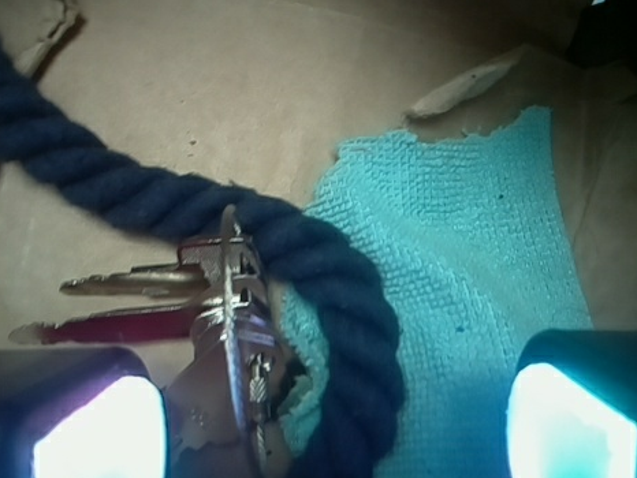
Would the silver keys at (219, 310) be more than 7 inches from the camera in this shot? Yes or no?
no

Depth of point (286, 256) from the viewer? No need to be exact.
The z-distance from the camera to point (286, 256) is 4 inches.

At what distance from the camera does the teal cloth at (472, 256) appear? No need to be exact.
The distance from the camera to the teal cloth at (472, 256) is 4 inches.

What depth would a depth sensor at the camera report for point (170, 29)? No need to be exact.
The camera sees point (170, 29) at a depth of 5 inches.

